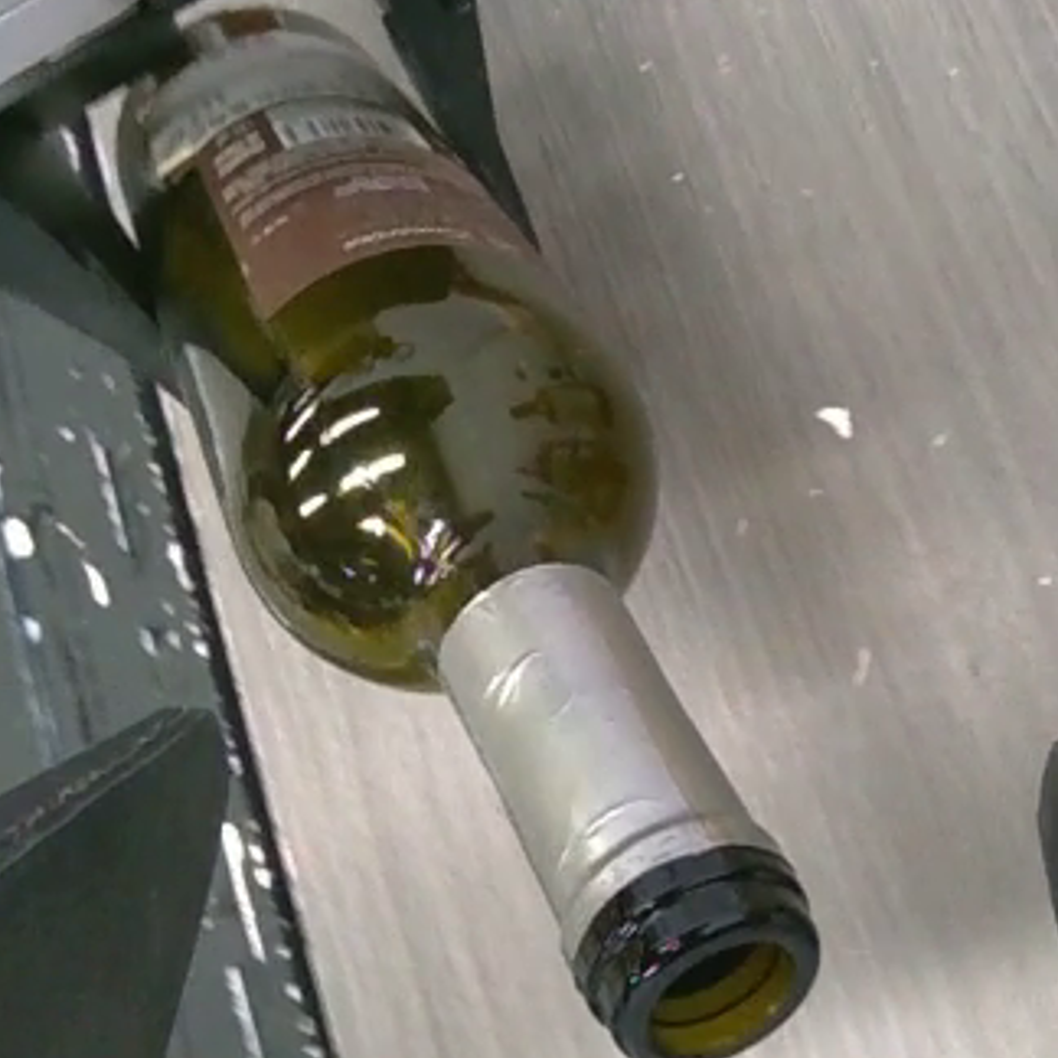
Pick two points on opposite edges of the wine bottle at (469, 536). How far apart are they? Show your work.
Real span ≈ 6.4 cm
Endpoints: (308, 646), (640, 421)
Apparent span = √((640 − 308)² + (646 − 421)²) = 401 px
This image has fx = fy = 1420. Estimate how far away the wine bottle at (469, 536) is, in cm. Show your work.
Depth = focal length × real span ÷ apparent span = 1420 × 6.4 ÷ 401 = 22.7 cm
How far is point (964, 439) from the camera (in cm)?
36.3
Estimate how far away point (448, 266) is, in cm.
23.2
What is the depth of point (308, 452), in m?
0.215
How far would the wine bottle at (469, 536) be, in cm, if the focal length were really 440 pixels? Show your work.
Depth = focal length × real span ÷ apparent span = 440 × 6.4 ÷ 401 = 7.0 cm
